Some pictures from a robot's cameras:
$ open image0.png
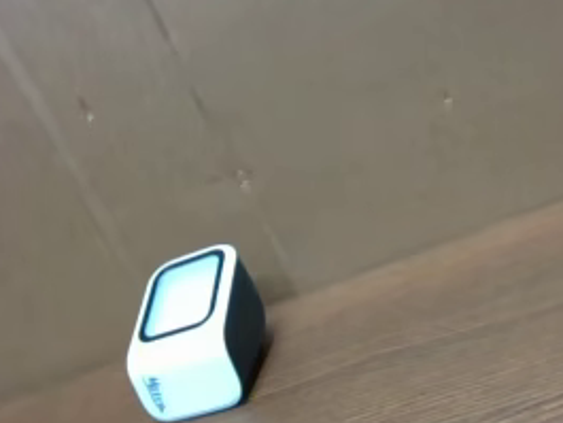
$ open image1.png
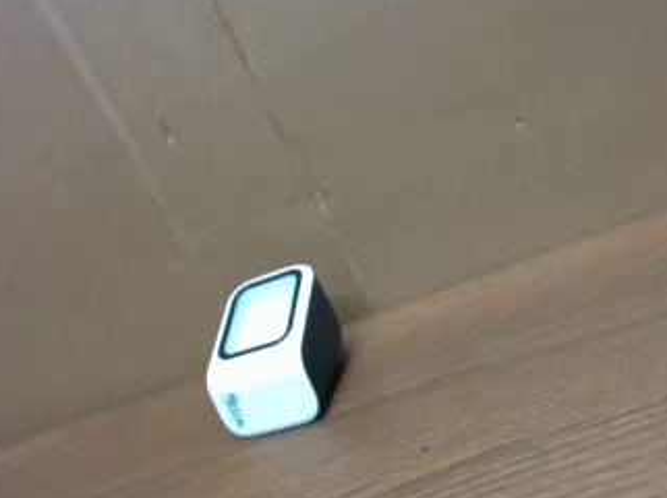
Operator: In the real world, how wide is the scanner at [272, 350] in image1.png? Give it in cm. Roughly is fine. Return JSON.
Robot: {"value_cm": 12}
